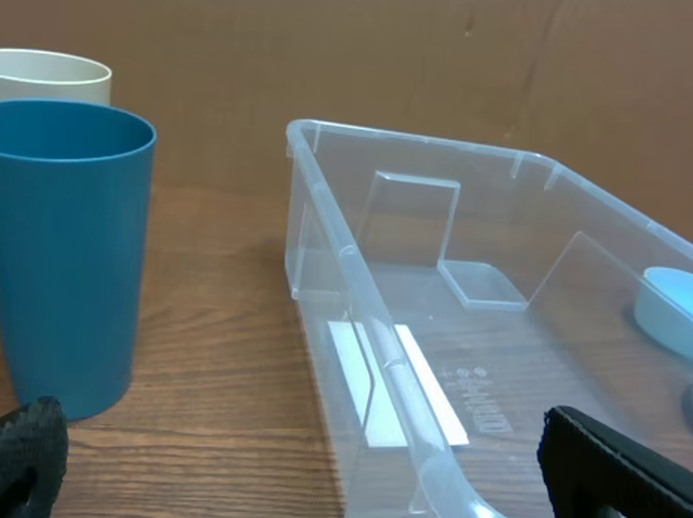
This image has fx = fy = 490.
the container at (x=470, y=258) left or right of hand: right
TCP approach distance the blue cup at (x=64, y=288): 127mm
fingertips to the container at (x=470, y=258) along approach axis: 381mm
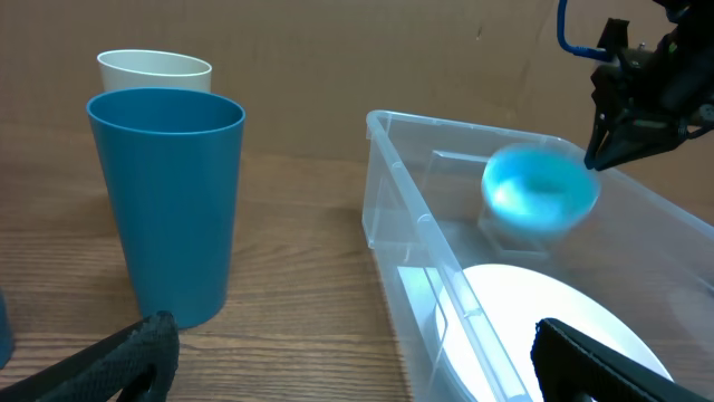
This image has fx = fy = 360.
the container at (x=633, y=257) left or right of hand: right
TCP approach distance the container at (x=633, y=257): 248mm
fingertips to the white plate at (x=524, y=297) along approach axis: 200mm
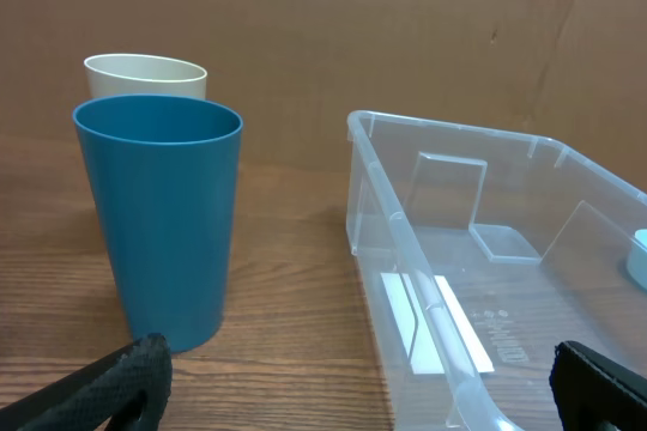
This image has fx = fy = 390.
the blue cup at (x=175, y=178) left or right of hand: left
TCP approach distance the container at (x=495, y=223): 382mm
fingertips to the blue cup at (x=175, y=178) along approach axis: 121mm
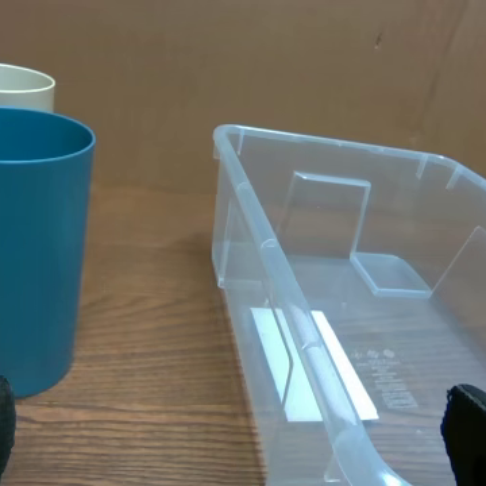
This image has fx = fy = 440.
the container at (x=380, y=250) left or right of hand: right
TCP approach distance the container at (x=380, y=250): 381mm
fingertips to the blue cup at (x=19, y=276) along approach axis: 128mm
